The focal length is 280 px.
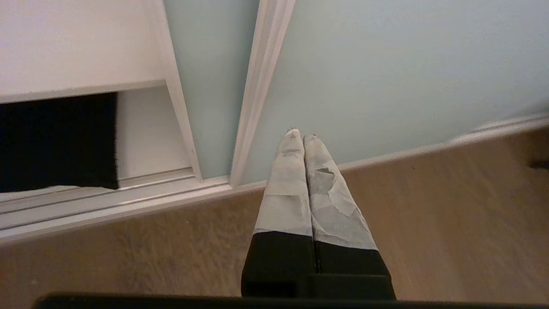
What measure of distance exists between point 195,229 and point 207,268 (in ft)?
0.40

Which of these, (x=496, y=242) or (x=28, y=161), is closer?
(x=28, y=161)

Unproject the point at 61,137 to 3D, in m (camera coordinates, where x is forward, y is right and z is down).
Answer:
(0.713, -0.564, -0.046)

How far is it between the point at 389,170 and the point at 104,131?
102.5 centimetres

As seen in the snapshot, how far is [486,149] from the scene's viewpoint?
131.2 centimetres

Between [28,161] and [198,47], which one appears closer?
[198,47]

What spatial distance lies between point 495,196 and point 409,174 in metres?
0.40

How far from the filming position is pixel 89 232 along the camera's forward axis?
2.589 ft

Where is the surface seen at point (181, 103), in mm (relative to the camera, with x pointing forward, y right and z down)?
(366, -128, -70)

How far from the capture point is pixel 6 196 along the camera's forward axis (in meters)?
0.70

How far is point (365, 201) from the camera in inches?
41.75

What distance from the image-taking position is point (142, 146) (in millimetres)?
835

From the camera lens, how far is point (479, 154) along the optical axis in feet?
4.22

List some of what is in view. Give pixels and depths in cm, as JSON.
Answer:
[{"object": "folded black garment", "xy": [56, 141], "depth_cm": 70.6}]

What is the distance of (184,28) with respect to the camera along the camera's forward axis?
0.855 ft

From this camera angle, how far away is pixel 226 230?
881mm

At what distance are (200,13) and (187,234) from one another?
737mm

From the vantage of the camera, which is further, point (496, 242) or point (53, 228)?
point (496, 242)
